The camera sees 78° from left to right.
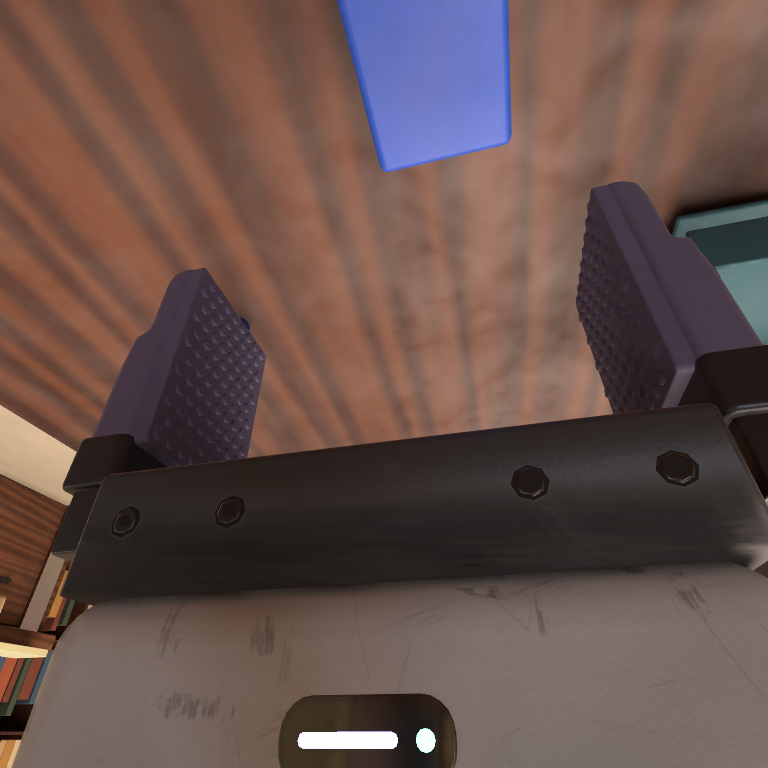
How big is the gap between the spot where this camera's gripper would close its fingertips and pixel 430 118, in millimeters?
69

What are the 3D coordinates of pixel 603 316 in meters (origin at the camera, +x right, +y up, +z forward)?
(0.051, 0.016, 0.108)

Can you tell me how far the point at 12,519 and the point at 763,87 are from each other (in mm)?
2967

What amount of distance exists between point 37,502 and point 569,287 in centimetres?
292.1

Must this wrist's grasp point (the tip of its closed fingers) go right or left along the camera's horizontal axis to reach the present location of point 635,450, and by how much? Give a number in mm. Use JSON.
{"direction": "right", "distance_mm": 29}

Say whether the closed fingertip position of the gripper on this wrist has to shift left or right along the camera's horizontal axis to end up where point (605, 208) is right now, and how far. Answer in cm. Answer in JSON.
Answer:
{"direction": "right", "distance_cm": 4.3}

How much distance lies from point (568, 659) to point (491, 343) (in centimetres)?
31.6

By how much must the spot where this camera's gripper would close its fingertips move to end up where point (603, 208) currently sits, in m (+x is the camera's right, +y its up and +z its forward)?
(0.042, 0.011, -0.029)

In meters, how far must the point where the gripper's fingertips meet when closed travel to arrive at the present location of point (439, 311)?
0.202

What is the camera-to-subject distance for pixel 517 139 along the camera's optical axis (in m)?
0.231

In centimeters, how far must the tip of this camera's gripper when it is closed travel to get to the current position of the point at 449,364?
25.0

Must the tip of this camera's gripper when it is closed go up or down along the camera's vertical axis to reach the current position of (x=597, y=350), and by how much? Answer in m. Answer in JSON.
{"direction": "down", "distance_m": 0.018}

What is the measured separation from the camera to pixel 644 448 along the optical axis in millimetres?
61

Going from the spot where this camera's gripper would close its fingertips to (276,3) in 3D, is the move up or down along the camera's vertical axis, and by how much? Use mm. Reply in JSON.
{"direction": "up", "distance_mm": 125}

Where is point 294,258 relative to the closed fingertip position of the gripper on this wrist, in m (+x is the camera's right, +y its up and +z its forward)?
(-0.059, 0.051, 0.160)

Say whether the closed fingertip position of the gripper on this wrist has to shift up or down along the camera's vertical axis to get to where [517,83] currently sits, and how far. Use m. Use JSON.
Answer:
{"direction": "up", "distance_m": 0.108}

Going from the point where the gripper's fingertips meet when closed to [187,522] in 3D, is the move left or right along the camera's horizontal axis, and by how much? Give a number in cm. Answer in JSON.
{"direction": "left", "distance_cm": 3.4}

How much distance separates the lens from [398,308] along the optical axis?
0.324 meters

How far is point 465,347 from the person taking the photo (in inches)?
14.05

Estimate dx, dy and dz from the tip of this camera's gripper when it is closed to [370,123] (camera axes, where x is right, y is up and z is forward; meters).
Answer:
(-0.009, 0.061, 0.030)
